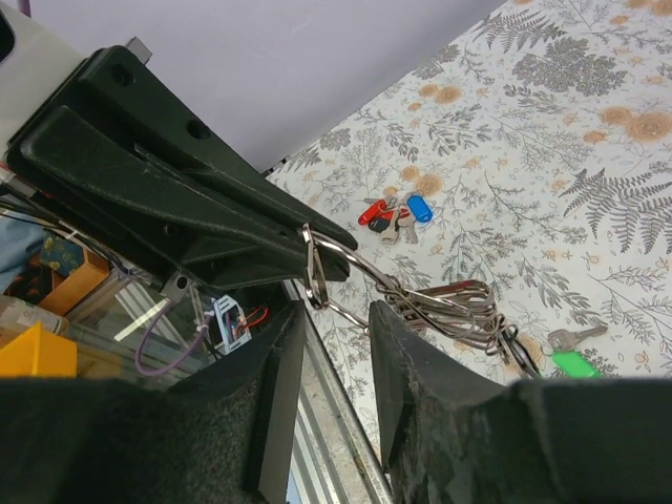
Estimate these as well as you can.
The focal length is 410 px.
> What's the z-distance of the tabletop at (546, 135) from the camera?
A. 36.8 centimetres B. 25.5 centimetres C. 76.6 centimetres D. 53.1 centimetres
D.
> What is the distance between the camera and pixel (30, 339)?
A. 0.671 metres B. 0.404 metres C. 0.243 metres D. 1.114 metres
A.
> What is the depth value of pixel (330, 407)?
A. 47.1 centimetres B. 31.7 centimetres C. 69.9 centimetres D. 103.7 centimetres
A.
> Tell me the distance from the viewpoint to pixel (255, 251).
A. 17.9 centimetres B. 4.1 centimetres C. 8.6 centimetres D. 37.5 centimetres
A.
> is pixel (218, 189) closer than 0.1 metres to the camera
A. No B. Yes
A.
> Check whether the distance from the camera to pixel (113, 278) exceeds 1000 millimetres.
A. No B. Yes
A.
